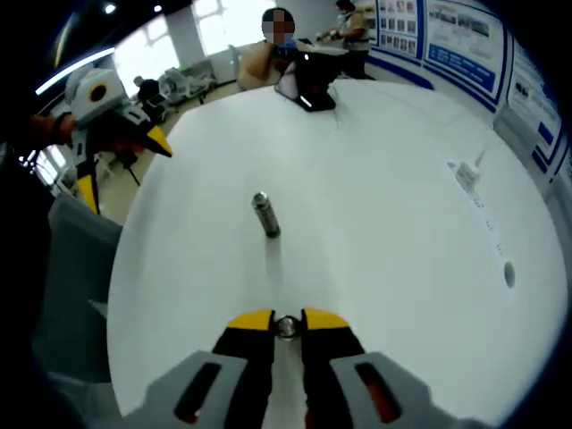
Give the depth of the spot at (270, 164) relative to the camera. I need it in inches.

10.2 in

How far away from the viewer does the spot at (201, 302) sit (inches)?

6.4 in

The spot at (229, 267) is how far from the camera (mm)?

181 mm

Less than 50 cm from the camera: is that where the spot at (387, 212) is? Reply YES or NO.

YES

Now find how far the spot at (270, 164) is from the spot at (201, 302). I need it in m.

0.200 m

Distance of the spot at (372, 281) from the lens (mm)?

156 mm

